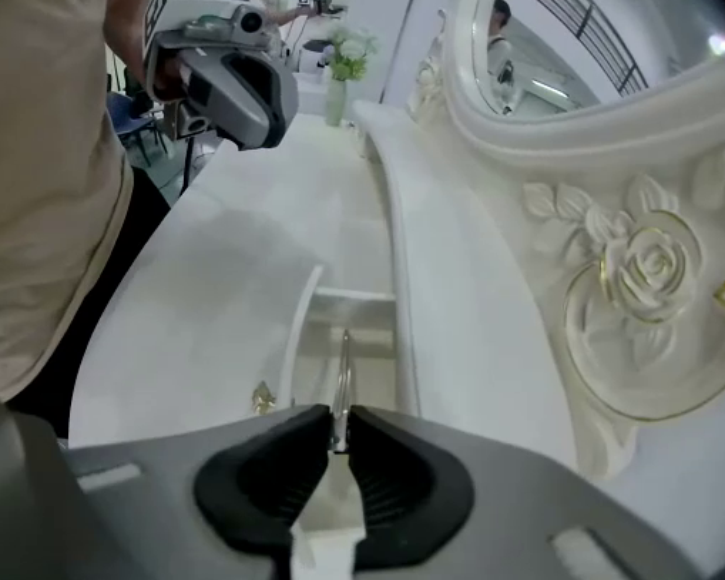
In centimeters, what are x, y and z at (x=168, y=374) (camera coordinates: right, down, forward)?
(-16.7, 7.2, 13.6)

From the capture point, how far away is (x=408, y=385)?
0.105 meters

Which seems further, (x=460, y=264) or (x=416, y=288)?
(x=460, y=264)

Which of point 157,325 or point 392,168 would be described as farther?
point 392,168

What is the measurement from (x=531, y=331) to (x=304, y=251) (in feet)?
0.798

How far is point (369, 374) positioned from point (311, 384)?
0.052 metres

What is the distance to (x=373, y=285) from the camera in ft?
0.819

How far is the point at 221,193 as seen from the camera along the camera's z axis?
10.73 inches

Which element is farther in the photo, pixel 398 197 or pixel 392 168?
pixel 392 168

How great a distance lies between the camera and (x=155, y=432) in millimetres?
107

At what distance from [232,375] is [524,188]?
32.9cm

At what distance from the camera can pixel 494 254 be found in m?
0.197

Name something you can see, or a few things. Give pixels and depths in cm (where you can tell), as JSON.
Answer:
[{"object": "small white open box", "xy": [305, 309]}, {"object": "thin silvery makeup stick", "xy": [345, 371]}, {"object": "white dressing table", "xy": [211, 278], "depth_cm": 19.7}]

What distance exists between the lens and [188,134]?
0.472 ft

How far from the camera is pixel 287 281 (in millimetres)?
221

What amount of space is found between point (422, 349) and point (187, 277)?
0.237 m

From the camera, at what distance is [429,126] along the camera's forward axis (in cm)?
36.5

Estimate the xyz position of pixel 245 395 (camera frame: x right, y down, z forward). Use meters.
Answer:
(-0.095, 0.087, 0.150)
